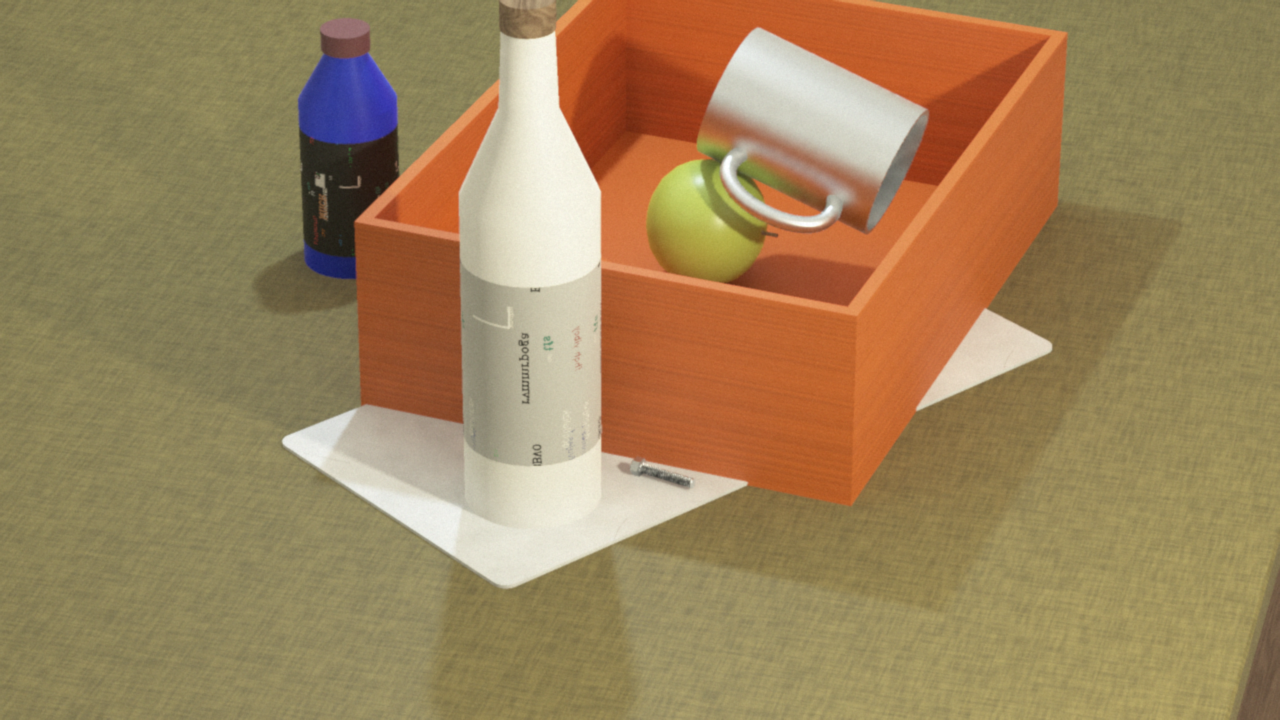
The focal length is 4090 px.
How far is the mug seen at <809, 136> from where the picture was taken?
2.42 metres
Quick one: depth of the bolt seen at <660, 473>?
2.29 metres
Guess how far the bottle seen at <530, 296> is from the lens.
2.18 metres
Where along the depth axis is the spot at <901, 247>, counting from the camera?
2.28 metres
Which object lies further away from the lens, the spot at <816, 611> or the spot at <1038, 113>?
the spot at <1038, 113>
How far away from the viewer does the spot at <488, 433> sit?
2.23 metres
The spot at <473, 507> — depth?
2.26 metres
Kindly provide the distance between the spot at <488, 433> and the bottle seen at <530, 296>.
0.09 metres
